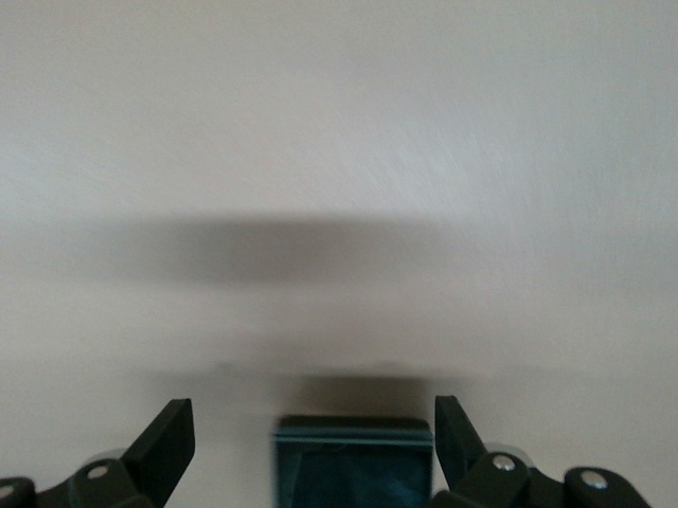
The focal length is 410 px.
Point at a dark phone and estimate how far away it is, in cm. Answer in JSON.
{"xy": [354, 471], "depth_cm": 18.4}
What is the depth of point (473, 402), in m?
0.192
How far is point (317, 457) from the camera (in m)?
0.184
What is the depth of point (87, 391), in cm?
20.0
